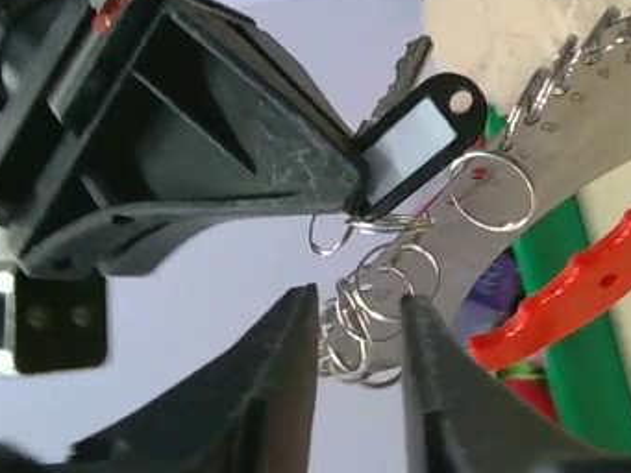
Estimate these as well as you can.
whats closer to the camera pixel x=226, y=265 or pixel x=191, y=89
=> pixel x=191, y=89
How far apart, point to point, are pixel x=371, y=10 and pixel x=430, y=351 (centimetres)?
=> 88.8
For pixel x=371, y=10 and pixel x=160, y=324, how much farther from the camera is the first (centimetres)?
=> 12.8
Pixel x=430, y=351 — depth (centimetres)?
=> 10.7
